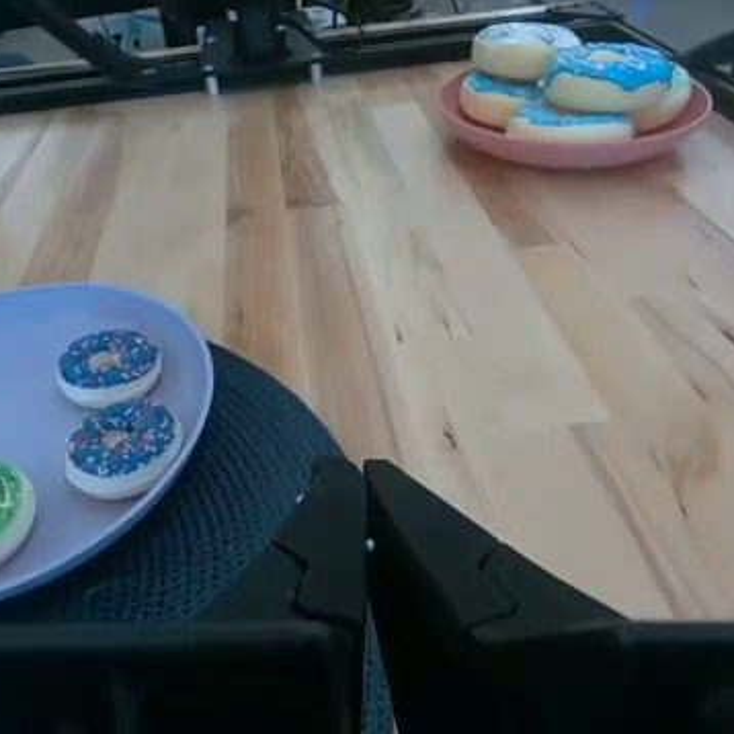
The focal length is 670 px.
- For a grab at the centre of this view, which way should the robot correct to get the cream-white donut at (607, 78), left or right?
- Right.
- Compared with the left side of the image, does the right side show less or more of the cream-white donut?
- More.
